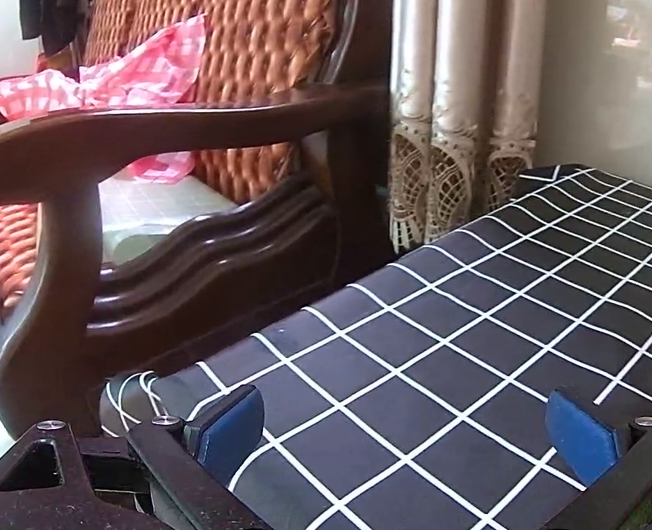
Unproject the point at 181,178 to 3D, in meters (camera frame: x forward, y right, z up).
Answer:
(0.889, -0.259, 0.151)

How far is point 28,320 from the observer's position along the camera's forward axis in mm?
510

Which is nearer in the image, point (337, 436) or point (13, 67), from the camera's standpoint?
point (337, 436)

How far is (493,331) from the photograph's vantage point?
29.8 centimetres

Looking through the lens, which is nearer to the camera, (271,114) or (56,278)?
(56,278)

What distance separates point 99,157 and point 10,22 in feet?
6.78

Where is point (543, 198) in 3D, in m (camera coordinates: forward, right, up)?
(0.468, 0.208, 0.065)

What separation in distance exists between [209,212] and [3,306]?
0.32 meters

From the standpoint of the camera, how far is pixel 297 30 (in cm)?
72.1

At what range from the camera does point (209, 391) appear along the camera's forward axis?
266 millimetres

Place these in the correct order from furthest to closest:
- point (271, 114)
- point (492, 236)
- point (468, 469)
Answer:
point (271, 114) → point (492, 236) → point (468, 469)

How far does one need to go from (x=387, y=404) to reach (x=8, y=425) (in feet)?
1.66

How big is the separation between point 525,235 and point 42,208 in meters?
0.48

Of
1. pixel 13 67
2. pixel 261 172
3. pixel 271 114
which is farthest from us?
pixel 13 67

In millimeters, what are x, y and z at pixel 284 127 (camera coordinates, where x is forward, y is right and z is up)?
(604, -52, 163)

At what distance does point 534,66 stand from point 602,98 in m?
0.10

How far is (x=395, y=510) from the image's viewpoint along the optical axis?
0.642 ft

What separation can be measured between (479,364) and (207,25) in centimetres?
92.6

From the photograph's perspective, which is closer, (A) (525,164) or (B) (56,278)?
(B) (56,278)

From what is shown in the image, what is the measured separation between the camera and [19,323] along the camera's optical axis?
514 millimetres

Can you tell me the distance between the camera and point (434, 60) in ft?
1.84

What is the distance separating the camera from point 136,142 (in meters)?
0.49

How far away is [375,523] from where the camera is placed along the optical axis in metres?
0.19
